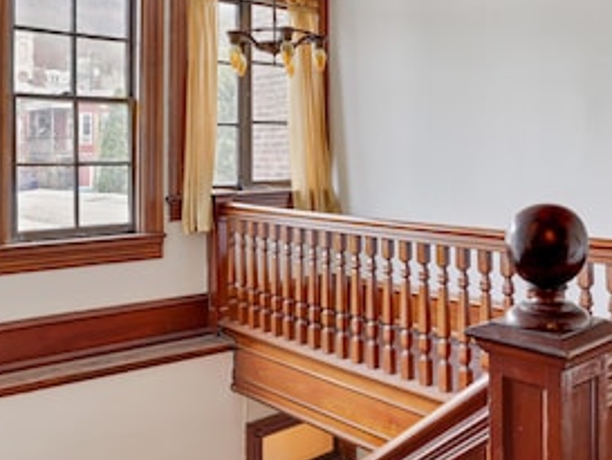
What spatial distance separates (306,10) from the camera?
17.6 ft

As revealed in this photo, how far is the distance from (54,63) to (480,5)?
2.74 meters

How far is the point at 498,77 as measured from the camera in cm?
422

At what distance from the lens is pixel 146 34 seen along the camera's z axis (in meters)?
4.62

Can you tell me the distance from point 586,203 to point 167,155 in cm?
276

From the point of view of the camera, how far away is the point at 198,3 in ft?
15.6

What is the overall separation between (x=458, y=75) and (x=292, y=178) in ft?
5.25

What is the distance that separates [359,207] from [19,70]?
2.54m

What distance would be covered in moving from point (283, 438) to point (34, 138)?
112 inches

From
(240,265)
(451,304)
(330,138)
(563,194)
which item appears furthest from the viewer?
(330,138)

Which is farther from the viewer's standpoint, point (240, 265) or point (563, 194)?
point (240, 265)

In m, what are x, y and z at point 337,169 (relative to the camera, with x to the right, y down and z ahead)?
(0.28, -0.50, 5.55)

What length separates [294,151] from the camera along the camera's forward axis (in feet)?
17.5

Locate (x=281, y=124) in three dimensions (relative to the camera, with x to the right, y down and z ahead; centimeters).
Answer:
(-17, -85, 542)

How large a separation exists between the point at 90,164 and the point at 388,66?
2.18 m

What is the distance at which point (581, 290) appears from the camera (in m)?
2.68

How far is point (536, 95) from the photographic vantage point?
400 cm

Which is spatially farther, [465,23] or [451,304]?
[465,23]

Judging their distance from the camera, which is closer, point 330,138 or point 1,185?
point 1,185

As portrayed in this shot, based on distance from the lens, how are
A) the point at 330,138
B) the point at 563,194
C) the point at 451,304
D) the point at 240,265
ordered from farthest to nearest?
the point at 330,138 → the point at 240,265 → the point at 563,194 → the point at 451,304

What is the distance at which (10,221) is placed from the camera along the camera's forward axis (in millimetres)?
4322

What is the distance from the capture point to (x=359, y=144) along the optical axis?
5.32 metres

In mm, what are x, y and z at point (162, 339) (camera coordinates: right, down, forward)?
(-915, 705, 4787)
